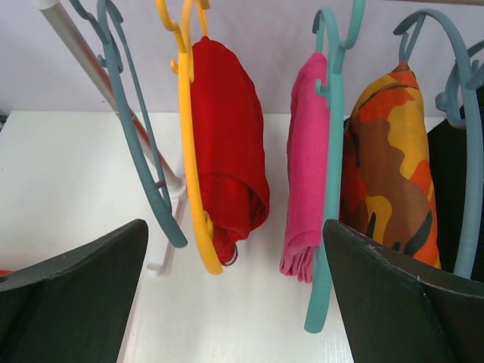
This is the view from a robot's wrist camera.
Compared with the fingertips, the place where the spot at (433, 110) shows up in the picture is higher.
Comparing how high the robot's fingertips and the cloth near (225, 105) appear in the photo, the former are lower.
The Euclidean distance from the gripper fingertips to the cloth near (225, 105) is 235 millimeters.
